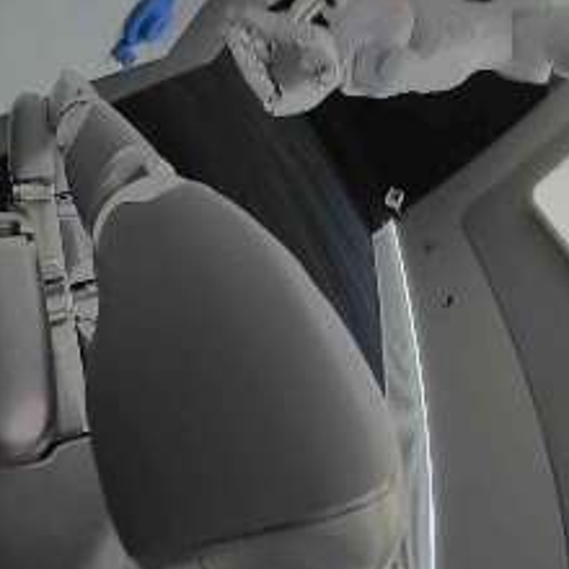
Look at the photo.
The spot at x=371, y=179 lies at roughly 3.18 m from the camera.
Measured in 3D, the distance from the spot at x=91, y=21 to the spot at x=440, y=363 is 2.38 m.
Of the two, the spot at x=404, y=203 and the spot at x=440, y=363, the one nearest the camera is the spot at x=440, y=363.
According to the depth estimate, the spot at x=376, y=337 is 2.55 m from the camera.
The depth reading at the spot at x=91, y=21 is 0.20 m.
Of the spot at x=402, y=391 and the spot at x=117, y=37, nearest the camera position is the spot at x=117, y=37.
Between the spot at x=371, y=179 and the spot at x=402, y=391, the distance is 1.57 m.
